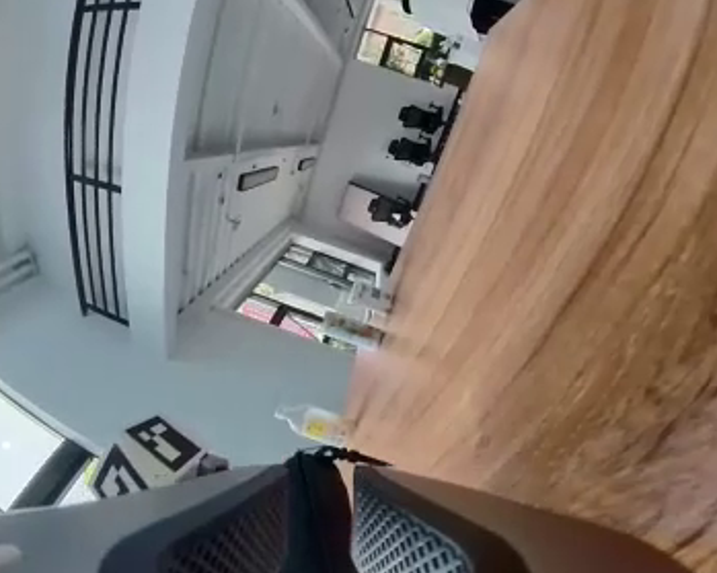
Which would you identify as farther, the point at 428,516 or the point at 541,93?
the point at 541,93

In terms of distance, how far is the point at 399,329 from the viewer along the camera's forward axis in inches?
22.92

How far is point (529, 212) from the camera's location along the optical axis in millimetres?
229

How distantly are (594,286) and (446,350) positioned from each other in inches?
7.74

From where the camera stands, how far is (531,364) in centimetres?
18.7

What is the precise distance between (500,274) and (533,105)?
0.151 metres

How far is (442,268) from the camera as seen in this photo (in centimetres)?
41.2

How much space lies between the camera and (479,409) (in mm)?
232

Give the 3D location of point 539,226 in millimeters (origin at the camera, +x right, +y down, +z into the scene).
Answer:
(130, -44, 212)

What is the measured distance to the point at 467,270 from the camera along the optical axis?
326 mm

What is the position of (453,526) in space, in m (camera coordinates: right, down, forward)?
(0.025, 0.057, 0.062)

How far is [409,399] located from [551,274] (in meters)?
0.281

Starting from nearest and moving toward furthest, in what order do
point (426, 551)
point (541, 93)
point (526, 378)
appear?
point (426, 551) < point (526, 378) < point (541, 93)

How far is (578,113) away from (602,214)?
0.081 metres

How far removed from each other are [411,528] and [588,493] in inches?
4.09

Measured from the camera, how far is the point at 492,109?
0.338 meters

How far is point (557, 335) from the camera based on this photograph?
169 mm

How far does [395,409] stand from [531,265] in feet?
1.086

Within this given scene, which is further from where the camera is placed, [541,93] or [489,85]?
[489,85]

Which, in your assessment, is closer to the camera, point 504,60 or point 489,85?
point 504,60

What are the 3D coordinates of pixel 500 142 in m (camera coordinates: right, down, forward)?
(0.148, -0.149, 0.302)

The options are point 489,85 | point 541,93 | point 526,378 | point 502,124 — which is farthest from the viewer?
point 489,85

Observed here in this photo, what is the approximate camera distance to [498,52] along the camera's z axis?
328 millimetres
